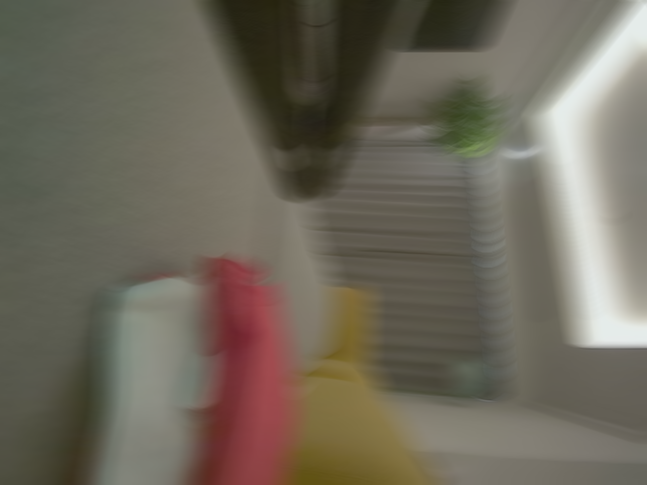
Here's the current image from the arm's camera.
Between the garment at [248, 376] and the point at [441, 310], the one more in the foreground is the garment at [248, 376].
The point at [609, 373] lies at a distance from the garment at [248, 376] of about 3.3 m.
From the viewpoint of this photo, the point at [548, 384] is 3.2 m away.
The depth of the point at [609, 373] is 2.5 m.
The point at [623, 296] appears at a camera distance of 2.4 m.
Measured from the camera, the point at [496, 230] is 3.9 m away.
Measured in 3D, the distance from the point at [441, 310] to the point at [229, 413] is 3.9 m.
